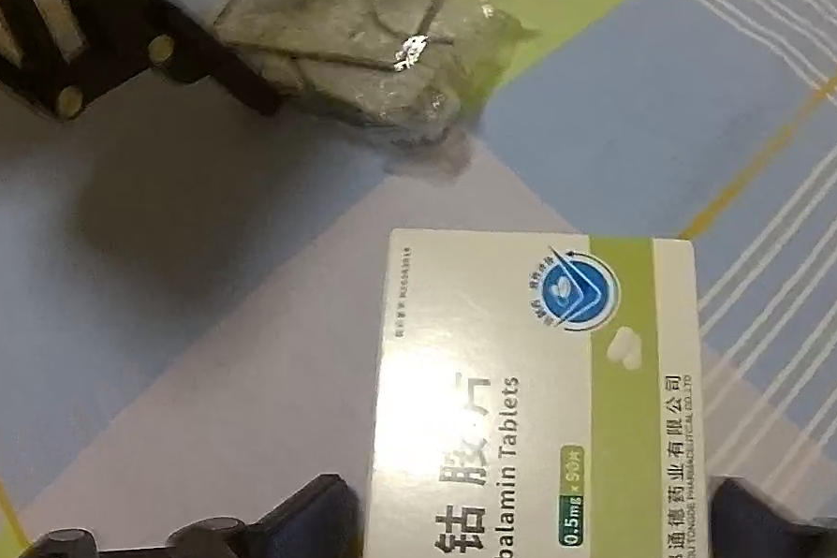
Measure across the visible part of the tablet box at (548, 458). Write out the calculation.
Actual size ≈ 6.3 cm
Opposite edges: (372, 454), (704, 463)
Size in the image = sqrt((704 - 372)^2 + (463 - 454)^2) = 332 px
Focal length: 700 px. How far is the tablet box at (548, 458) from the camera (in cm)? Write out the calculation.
Distance = focal length * actual size / size in the image = 700 * 6.3 / 332 = 13.3 cm
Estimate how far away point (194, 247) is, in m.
0.170
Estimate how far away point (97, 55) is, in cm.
13.6
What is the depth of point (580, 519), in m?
0.124
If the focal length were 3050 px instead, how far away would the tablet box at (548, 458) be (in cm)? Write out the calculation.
Distance = focal length * actual size / size in the image = 3050 * 6.3 / 332 = 57.9 cm
